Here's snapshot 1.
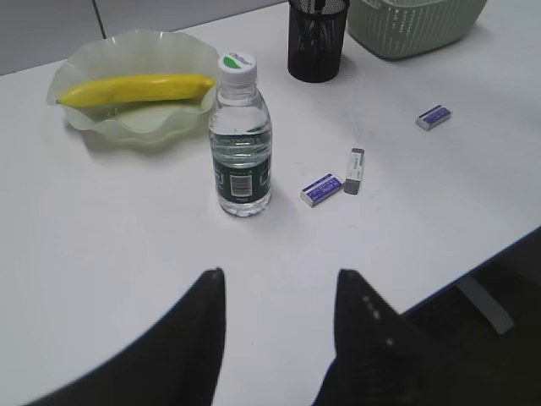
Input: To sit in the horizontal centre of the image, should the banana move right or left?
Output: Right
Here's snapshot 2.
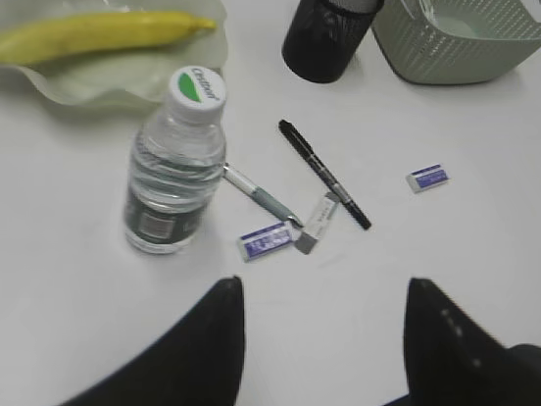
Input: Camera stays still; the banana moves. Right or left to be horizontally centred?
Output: Right
